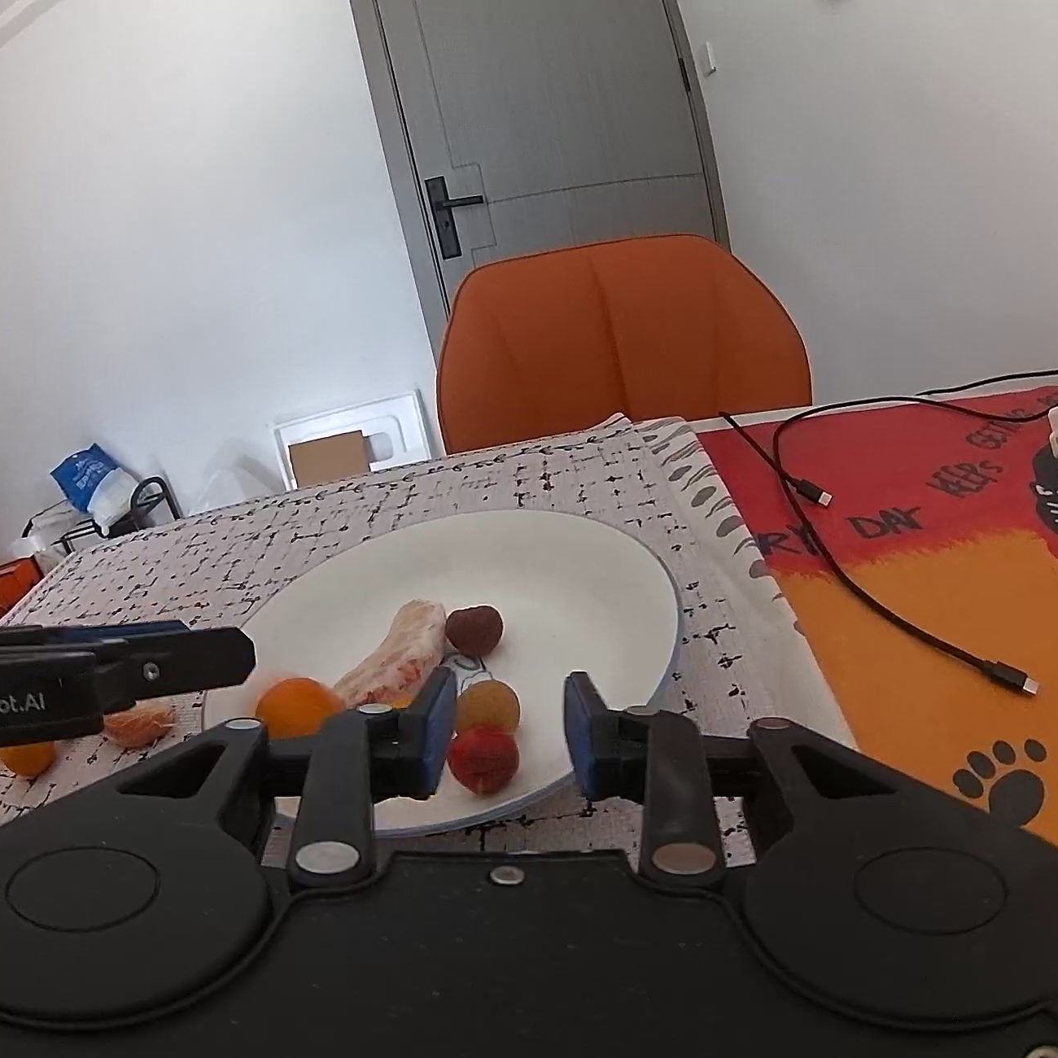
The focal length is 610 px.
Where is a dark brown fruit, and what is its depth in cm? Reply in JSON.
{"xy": [474, 630], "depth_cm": 26.6}
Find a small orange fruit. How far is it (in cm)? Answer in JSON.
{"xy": [31, 758], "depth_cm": 23.7}
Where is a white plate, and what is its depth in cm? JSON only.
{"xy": [582, 596], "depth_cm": 27.7}
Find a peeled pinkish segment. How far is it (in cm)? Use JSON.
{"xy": [410, 652], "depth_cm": 25.4}
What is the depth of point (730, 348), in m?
0.711
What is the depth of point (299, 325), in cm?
161.4
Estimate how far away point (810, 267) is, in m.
1.076
